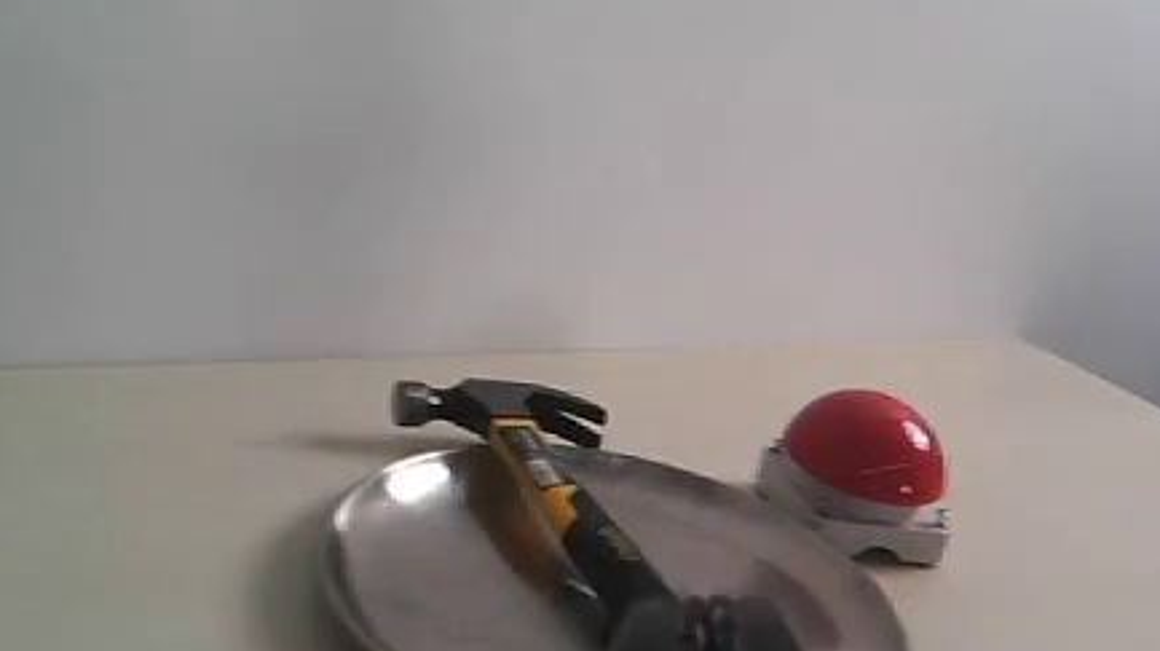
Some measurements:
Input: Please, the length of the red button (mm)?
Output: 82 millimetres
